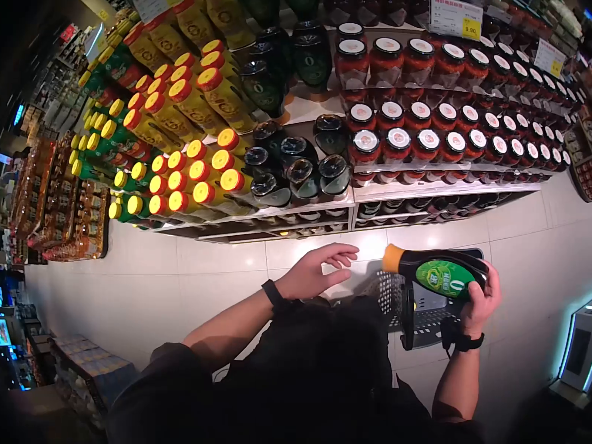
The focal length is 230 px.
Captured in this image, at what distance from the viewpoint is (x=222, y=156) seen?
1.706 feet

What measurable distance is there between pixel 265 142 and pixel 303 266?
33.7 centimetres

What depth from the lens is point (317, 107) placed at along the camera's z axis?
1.835 feet

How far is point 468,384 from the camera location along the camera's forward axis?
0.257 meters

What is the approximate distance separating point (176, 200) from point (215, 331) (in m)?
0.361

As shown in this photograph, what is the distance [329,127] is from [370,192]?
0.253 metres

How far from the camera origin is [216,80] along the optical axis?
15.63 inches

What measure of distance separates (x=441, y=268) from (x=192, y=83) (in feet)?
2.151

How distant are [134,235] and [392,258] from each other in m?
2.435

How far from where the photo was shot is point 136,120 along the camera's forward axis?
452mm

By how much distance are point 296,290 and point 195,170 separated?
0.390 meters

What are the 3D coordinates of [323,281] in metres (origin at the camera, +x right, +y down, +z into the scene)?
(0.046, 0.100, 0.378)

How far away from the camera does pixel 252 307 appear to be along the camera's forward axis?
0.379m

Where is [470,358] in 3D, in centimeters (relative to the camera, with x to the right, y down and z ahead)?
(32.4, 25.7, 27.9)

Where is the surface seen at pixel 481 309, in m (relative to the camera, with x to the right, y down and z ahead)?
(0.305, 0.146, 0.268)

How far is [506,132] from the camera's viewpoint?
39.9 centimetres

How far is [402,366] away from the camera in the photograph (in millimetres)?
1249

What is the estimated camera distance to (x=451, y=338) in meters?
0.342
